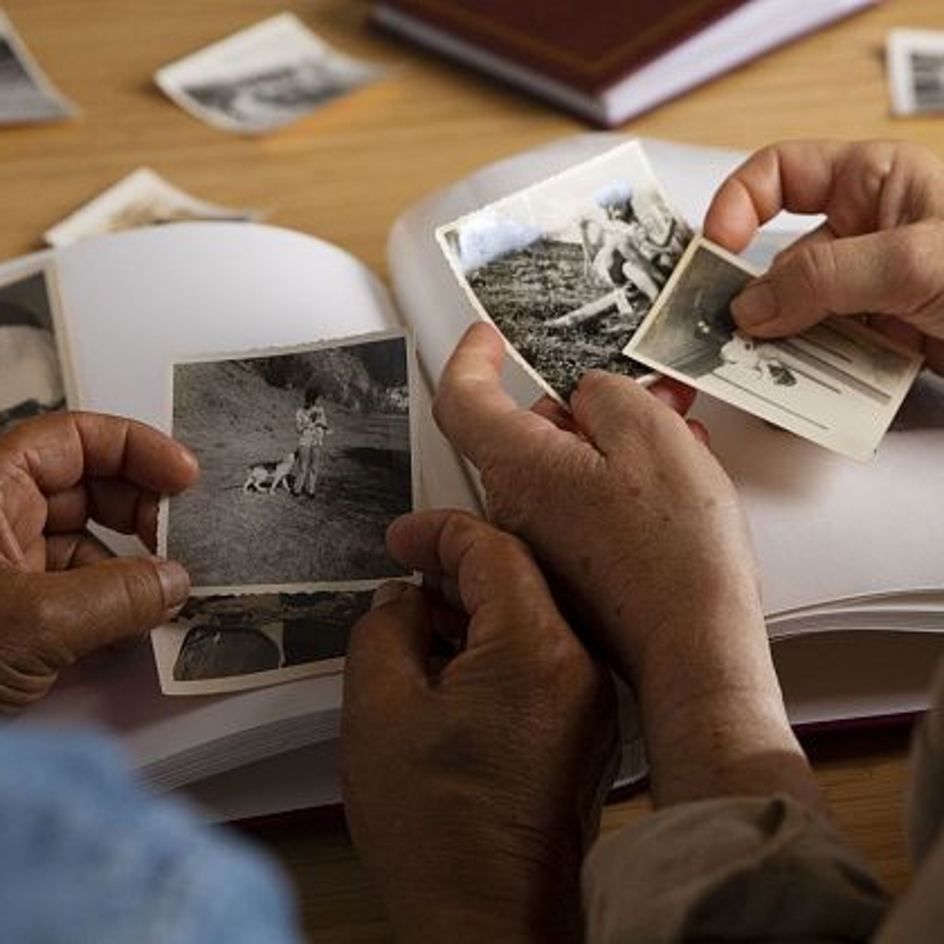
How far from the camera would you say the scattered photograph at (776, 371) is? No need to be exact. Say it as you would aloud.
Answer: eighty-four centimetres
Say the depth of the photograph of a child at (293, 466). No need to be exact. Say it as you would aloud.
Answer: eighty-two centimetres
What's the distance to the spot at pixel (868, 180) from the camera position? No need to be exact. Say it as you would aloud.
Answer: eighty-five centimetres
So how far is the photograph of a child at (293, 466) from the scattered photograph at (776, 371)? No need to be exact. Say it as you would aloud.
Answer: sixteen centimetres
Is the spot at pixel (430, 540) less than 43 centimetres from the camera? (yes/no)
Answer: no
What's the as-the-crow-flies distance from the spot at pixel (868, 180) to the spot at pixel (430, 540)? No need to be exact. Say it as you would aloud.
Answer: twenty centimetres
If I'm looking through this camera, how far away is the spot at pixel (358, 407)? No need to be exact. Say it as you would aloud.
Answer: eighty-three centimetres
